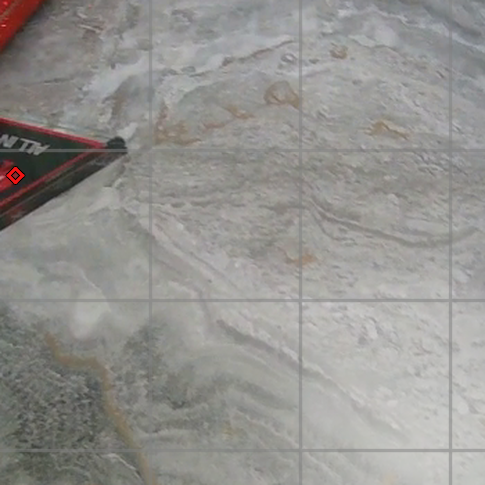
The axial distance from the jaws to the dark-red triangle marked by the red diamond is 10.6 cm.
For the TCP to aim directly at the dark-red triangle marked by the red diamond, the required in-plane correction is 8.1 cm to the left and 0.9 cm up.
